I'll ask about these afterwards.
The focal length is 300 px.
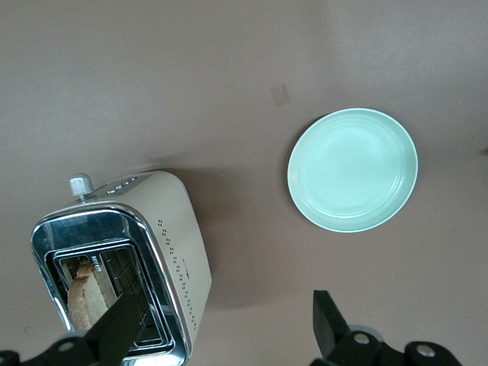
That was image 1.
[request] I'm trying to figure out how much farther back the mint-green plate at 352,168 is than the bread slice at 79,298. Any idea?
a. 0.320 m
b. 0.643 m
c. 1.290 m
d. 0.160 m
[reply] d.
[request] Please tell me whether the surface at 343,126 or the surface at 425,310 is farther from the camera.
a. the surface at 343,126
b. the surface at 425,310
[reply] b.
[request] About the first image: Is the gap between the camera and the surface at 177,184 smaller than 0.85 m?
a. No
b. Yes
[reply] b.
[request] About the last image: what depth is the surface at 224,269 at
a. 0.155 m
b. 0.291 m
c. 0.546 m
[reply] c.
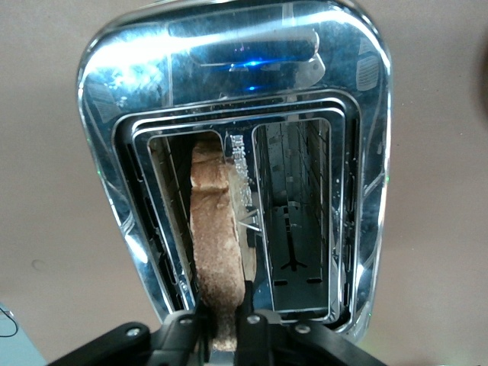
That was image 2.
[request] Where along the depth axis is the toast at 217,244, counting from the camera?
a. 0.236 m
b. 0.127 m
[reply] b.
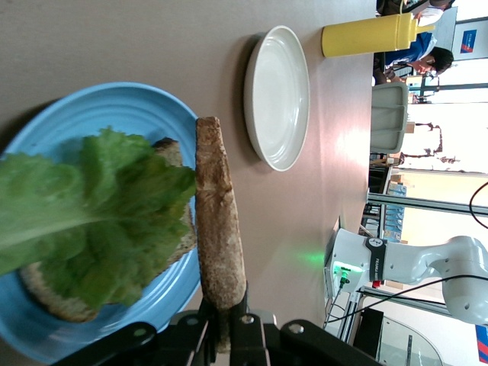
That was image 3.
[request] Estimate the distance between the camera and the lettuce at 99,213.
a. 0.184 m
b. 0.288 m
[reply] a.
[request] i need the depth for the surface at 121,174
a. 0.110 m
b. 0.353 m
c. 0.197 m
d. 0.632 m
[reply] c.
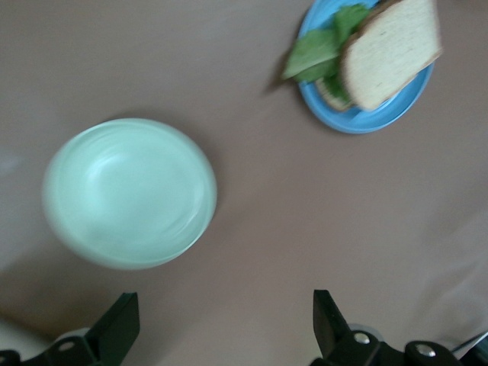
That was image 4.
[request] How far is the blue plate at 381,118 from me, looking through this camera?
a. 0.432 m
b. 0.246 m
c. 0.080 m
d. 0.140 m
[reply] a.
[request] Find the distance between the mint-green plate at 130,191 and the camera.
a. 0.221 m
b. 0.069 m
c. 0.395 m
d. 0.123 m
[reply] c.
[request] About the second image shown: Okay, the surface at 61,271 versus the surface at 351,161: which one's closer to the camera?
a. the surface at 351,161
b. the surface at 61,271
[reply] a.
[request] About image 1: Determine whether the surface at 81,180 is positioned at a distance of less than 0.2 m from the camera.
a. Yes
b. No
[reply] b.
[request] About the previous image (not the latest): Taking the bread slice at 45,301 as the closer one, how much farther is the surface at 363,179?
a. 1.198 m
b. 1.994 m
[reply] a.
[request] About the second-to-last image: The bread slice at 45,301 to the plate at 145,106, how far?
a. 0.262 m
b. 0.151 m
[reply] b.
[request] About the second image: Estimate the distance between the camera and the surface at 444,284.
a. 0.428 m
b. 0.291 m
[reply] a.
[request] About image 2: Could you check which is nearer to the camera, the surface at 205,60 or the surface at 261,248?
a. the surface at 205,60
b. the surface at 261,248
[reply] a.
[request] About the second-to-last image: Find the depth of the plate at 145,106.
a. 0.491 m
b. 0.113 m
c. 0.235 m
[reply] c.
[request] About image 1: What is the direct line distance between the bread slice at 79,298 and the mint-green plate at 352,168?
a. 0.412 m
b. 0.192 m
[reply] a.
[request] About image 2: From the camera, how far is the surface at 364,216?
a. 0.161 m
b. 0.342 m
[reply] a.
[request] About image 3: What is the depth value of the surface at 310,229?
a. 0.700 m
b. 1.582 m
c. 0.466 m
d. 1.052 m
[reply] a.
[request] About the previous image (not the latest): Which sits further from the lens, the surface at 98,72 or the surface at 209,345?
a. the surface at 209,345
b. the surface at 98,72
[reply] b.
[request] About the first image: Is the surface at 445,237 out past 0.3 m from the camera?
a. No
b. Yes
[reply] b.
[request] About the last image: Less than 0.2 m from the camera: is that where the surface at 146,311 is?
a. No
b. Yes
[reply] a.
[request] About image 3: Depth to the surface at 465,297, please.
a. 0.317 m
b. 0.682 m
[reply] b.
